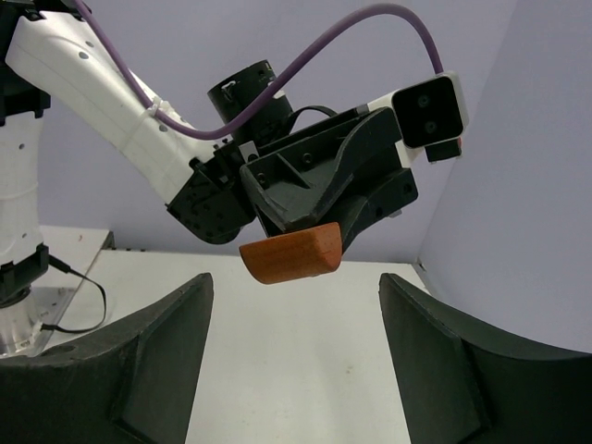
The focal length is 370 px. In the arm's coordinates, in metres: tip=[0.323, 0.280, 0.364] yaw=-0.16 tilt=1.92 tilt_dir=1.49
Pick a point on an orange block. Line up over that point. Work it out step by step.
Orange block: pixel (305, 253)
Spot straight below the gripper: (300, 271)
Offset right in the image ≈ 0.000 m
Offset up in the image ≈ -0.005 m (measured in the arm's xy plane; from this camera angle, the point appears above the landing spot)
Image right, in the arm's axes = (cos(yaw), sin(yaw)) = (cos(-0.16), sin(-0.16)) = (0.987, -0.159)
Image up, in the arm's axes = (-sin(yaw), cos(yaw)) = (0.159, 0.987)
Move = offset right × image right + offset up × image up = 0.000 × (0.987, -0.159) + (-0.005) × (0.159, 0.987) = (-0.001, -0.005) m
Goal = tip + move = (0.323, 0.280) + (-0.001, -0.005) = (0.322, 0.275) m
Distance to move = √((-0.001)² + (-0.005)²) = 0.005 m
Lined up before moving (within 0.02 m)? 0.005 < 0.02, so yes
